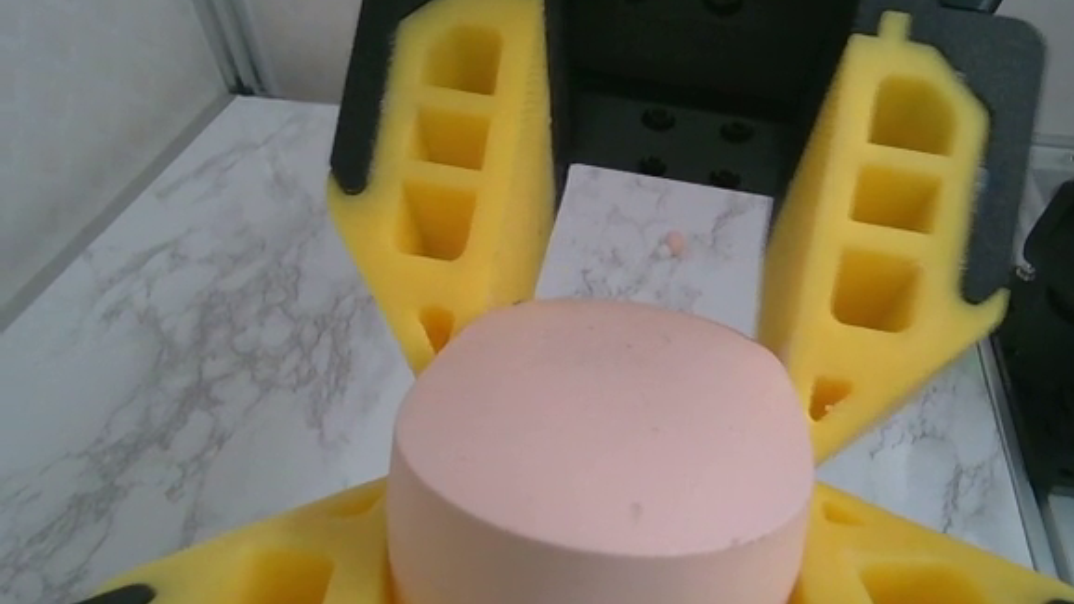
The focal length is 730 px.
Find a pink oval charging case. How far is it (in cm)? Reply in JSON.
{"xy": [601, 480], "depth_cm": 5.7}
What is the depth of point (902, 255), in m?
0.091
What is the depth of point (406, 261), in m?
0.096
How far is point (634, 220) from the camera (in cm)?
61.6
